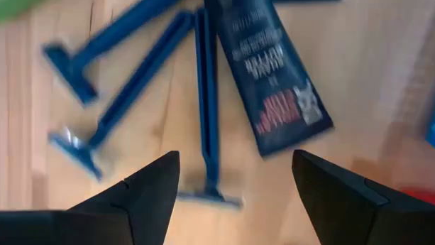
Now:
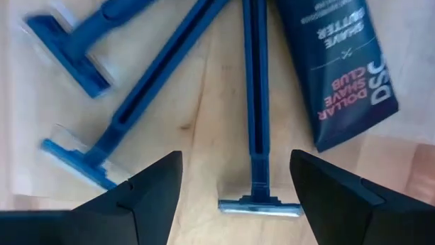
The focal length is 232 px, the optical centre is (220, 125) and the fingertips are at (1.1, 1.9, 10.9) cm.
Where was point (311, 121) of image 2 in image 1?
[255, 134]
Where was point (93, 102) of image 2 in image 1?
[86, 110]
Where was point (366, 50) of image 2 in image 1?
[291, 76]
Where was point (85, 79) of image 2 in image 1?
[81, 91]
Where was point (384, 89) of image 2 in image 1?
[315, 110]
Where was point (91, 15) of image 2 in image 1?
[85, 47]
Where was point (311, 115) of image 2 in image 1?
[253, 128]
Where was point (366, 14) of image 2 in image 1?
[289, 48]
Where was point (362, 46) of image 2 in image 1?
[286, 72]
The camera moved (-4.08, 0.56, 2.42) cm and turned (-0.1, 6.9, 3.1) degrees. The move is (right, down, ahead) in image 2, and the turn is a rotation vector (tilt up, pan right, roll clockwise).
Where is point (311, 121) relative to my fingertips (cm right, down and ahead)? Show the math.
In image 1: (255, 134)
Lens distortion: small
Corrected for the turn = (255, 134) rotated by (0.1, -6.9, -3.1) degrees = (227, 132)
Disparity in x = 227 - 311 = -84 px
Pixels from centre = 227 - 220 = 7 px
Depth = (focal length × move right - pixels from centre × move ahead) / disparity = (232 × (-4.08) - 7 × 2.42) / (-84) = (-946.56 - 16.94) / (-84) = -963.5 / (-84) = 11.5 cm
Right of the camera = (x - centre x) × depth / focal length = (311 - 220) × 11.5 / 232 = 4.5 cm
Down from the camera = (y - centre y) × depth / focal length = (121 - 125) × 11.5 / 232 = -0.2 cm
From the fingertips = (right, down, depth) - fingertips = (4.5, -0.2, 11.5) - (1.1, 1.9, 10.9) = (3.4, -2.1, 0.6) cm
Between the fingers? maybe
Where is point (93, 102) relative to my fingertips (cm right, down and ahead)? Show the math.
In image 1: (86, 110)
Lens distortion: small
Corrected for the turn = (86, 110) rotated by (0.1, -6.9, -3.1) degrees = (45, 117)
Disparity in x = 45 - 93 = -48 px
Pixels from centre = 45 - 220 = -175 px
Depth = (focal length × move right - pixels from centre × move ahead) / disparity = (232 × (-4.08) - (-175) × 2.42) / (-48) = (-946.56 - (-423.5)) / (-48) = -523.06 / (-48) = 10.9 cm
Right of the camera = (x - centre x) × depth / focal length = (93 - 220) × 10.9 / 232 = -6.0 cm
Down from the camera = (y - centre y) × depth / focal length = (102 - 125) × 10.9 / 232 = -1.1 cm
From the fingertips = (right, down, depth) - fingertips = (-6.0, -1.1, 10.9) - (1.1, 1.9, 10.9) = (-7.1, -3.0, 0.0) cm
Between the fingers? no
